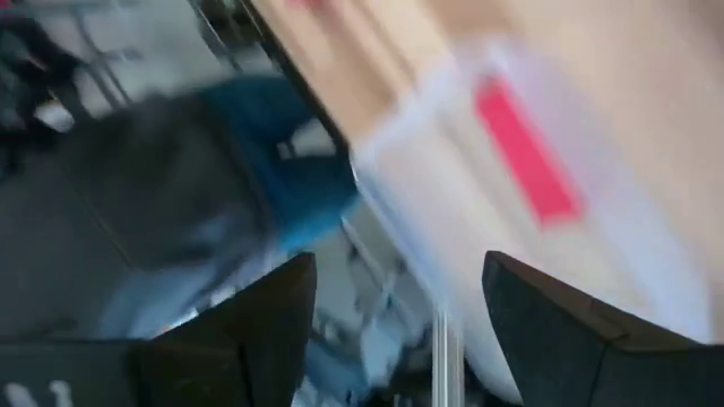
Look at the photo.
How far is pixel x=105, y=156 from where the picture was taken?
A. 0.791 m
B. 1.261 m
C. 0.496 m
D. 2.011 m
C

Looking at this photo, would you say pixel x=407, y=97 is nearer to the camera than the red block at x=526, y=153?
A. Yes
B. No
B

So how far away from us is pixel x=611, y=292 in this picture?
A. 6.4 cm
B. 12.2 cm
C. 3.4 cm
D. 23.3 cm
D

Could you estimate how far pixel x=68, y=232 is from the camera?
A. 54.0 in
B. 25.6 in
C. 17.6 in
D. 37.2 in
C

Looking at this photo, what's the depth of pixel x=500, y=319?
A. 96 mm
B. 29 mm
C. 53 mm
A

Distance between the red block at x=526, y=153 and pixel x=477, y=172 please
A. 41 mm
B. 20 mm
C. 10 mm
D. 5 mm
A

